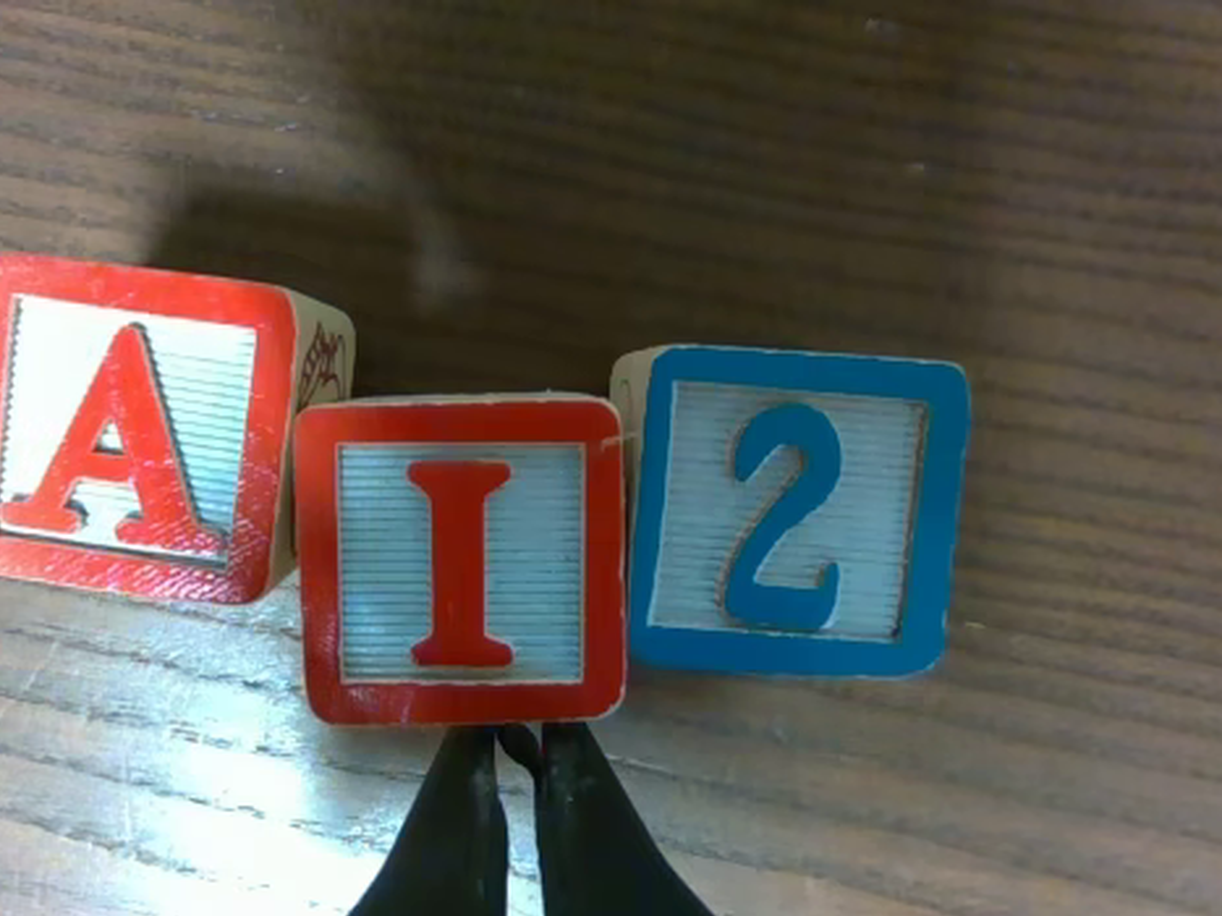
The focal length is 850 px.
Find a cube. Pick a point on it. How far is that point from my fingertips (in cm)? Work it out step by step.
Where the fingertips would meet: pixel (495, 778), depth: about 9.5 cm
Cube: pixel (147, 370), depth: about 7.7 cm
Ahead = object depth - fingertip depth = 7.7 - 9.5 = -1.8 cm
Right of the fingertips: about -3.2 cm
Down from the fingertips: about -4.4 cm
Distance = sqrt(ahead^2 + right^2 + down^2) = sqrt((-1.8)^2 + (-3.2)^2 + (-4.4)^2) = 5.7 cm
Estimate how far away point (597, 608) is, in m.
0.079
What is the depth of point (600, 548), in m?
0.078
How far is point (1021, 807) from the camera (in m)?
0.112
